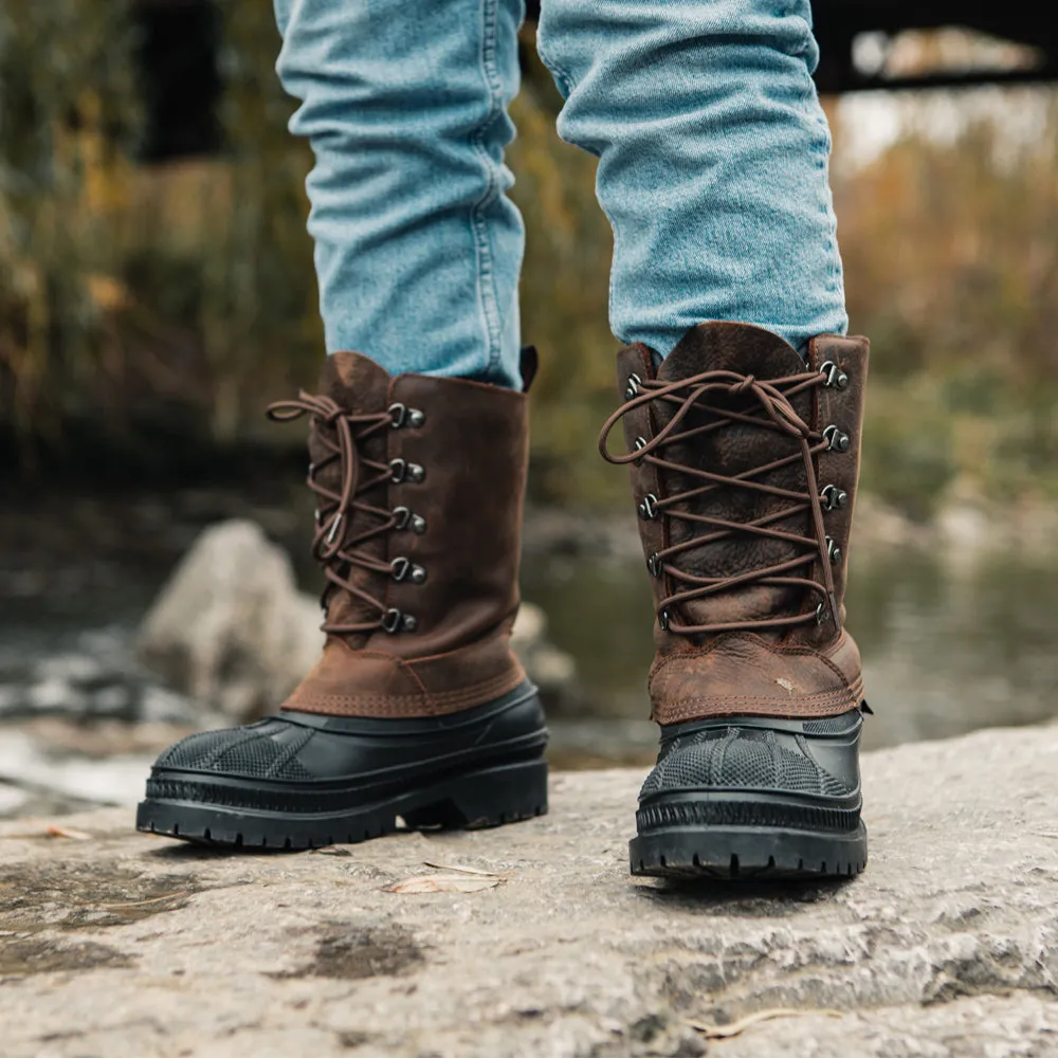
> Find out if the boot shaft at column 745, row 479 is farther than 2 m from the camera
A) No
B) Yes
A)
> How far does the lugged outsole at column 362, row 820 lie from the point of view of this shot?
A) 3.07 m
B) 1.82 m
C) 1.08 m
C)
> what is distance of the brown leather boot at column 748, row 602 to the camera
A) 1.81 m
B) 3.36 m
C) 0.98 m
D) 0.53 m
C)
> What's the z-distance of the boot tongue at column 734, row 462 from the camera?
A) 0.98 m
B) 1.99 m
A)
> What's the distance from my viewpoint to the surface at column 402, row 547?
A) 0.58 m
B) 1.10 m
B)
